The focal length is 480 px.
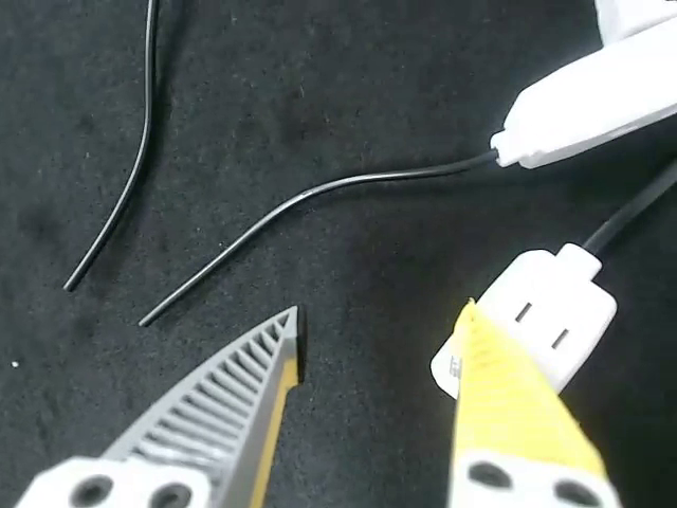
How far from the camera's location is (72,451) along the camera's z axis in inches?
6.81

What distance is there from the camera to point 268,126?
168 millimetres

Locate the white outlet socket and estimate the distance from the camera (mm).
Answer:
(555,311), 133 mm

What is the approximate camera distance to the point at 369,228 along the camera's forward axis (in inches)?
6.35

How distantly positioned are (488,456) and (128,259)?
13.8 cm

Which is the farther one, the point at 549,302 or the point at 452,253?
the point at 452,253

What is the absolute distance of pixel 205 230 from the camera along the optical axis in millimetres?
170

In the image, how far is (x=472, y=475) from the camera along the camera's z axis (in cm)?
7.9

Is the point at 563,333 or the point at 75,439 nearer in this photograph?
the point at 563,333

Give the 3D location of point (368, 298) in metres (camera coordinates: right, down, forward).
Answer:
(0.014, 0.017, 0.160)

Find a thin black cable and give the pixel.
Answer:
(317, 189)

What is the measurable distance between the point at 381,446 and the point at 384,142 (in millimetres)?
100

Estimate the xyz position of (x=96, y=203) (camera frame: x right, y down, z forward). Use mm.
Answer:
(-84, -16, 176)

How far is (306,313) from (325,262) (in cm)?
1.8

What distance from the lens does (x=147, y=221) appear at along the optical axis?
173 mm

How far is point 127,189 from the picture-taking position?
171 mm

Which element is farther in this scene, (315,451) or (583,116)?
(315,451)

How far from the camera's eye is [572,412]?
5.88 inches

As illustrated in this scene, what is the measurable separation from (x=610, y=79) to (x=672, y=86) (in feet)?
0.05
